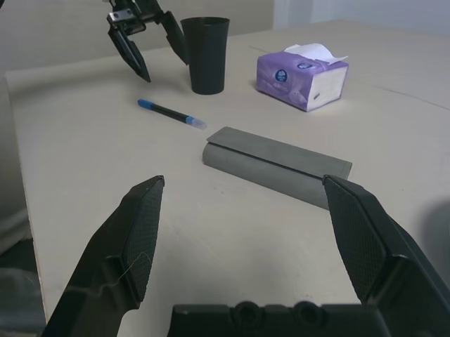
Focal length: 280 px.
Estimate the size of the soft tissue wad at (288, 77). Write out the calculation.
Physical span ~ 15.0 cm
Endpoints: (257, 70), (341, 90)
Apparent span = sqrt((341 - 257)**2 + (90 - 70)**2) = 86 px
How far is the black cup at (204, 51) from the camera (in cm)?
47.6
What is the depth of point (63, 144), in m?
0.379
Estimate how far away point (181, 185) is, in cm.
31.1
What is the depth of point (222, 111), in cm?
46.0
